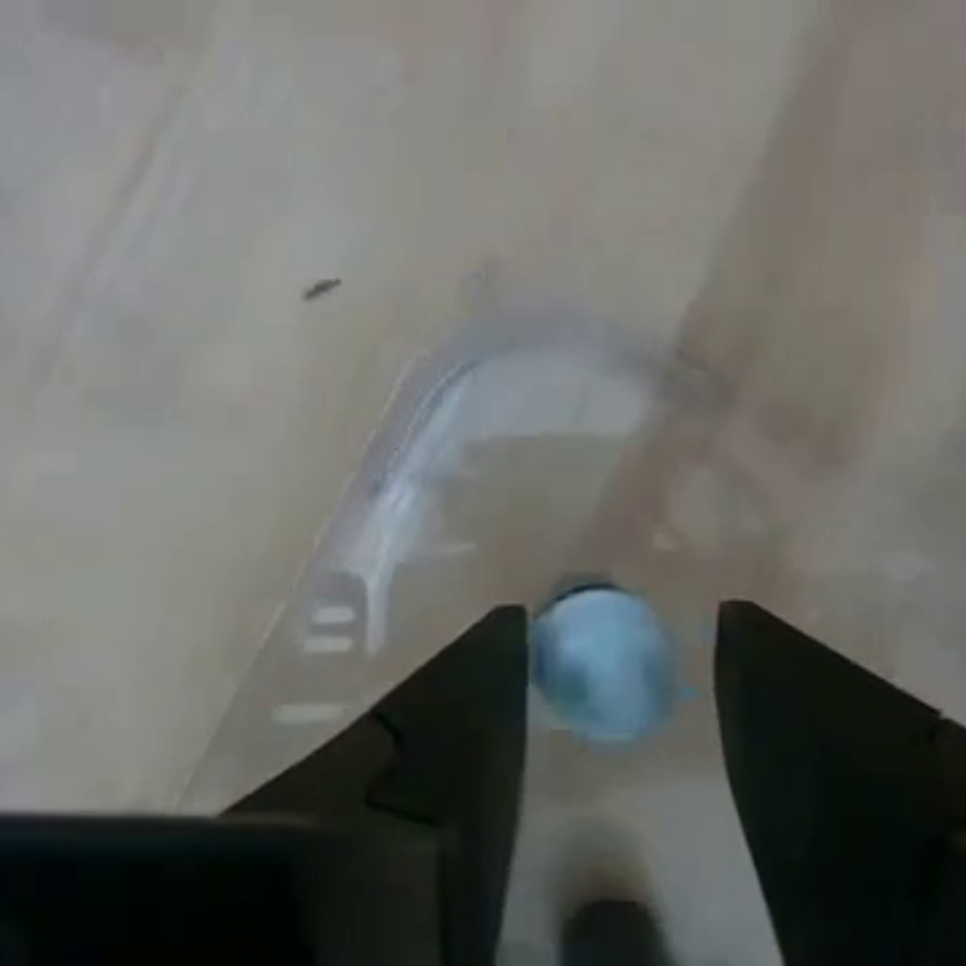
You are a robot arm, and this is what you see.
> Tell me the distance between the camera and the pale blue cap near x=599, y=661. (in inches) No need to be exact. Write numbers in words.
Five inches
